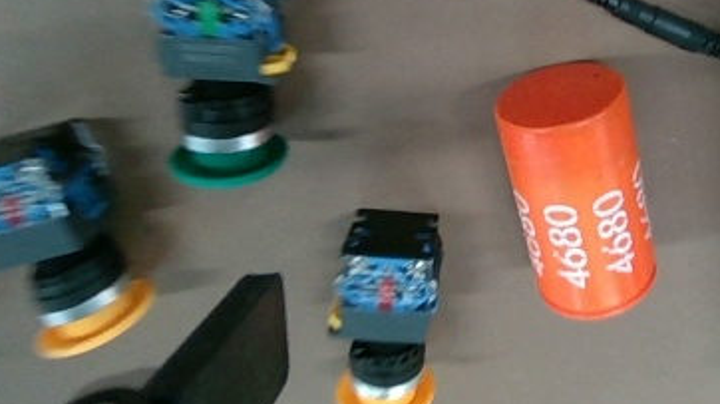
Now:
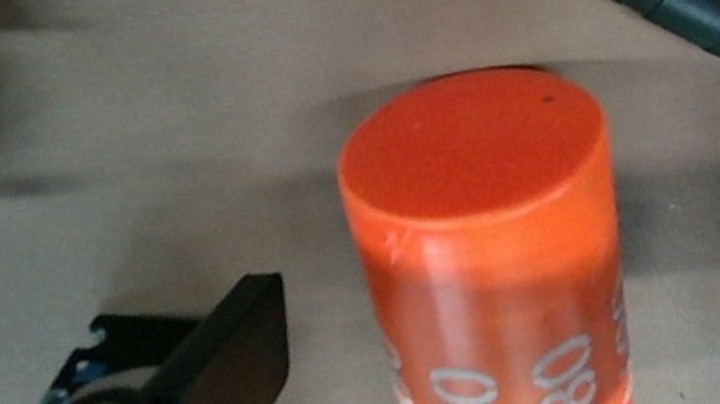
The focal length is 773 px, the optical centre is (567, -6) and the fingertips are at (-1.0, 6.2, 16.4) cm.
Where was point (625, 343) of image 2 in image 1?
[643, 203]
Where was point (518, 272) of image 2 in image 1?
[583, 154]
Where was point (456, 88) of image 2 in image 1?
[550, 72]
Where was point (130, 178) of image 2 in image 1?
[379, 128]
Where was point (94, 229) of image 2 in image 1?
[360, 158]
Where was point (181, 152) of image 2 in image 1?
[407, 114]
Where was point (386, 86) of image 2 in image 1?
[514, 74]
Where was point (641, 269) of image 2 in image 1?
[657, 179]
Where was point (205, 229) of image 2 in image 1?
[416, 156]
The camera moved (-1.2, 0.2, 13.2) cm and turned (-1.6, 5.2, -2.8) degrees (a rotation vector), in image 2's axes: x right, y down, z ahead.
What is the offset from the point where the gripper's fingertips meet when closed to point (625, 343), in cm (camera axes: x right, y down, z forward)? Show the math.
Same point in image 1: (643, 203)
Lens distortion: small
Without the rotation = (643, 203) rotated by (1.6, -5.2, 2.8) degrees = (563, 181)
Parallax in y = 181 - 343 = -162 px
Pixels from centre = 181 - (-6) = 187 px
Depth = (focal length · move down - pixels from centre · move ahead) / parallax = (773 · 0.2 - 187 · 13.2) / (-162) = (154.6 - 2468.4) / (-162) = -2313.8 / (-162) = 14.3 cm
Right of the camera = (x - centre x) · depth / focal length = (625 - 567) · 14.3 / 773 = 1.1 cm
Down from the camera = (y - centre y) · depth / focal length = (343 - (-6)) · 14.3 / 773 = 6.5 cm
Offset = (right, down, depth) - fingertips = (1.1, 6.5, 14.3) - (-1.0, 6.2, 16.4) = (2.1, 0.3, -2.1) cm
Between the fingers? maybe
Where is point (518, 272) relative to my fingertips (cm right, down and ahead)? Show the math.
Same point in image 1: (583, 154)
Lens distortion: small
Without the rotation = (583, 154) rotated by (1.6, -5.2, 2.8) degrees = (506, 131)
Parallax in y = 131 - 272 = -141 px
Pixels from centre = 131 - (-6) = 137 px
Depth = (focal length · move down - pixels from centre · move ahead) / parallax = (773 · 0.2 - 137 · 13.2) / (-141) = (154.6 - 1808.4) / (-141) = -1653.8 / (-141) = 11.7 cm
Right of the camera = (x - centre x) · depth / focal length = (518 - 567) · 11.7 / 773 = -0.7 cm
Down from the camera = (y - centre y) · depth / focal length = (272 - (-6)) · 11.7 / 773 = 4.2 cm
Offset = (right, down, depth) - fingertips = (-0.7, 4.2, 11.7) - (-1.0, 6.2, 16.4) = (0.3, -2.0, -4.7) cm
Between the fingers? no
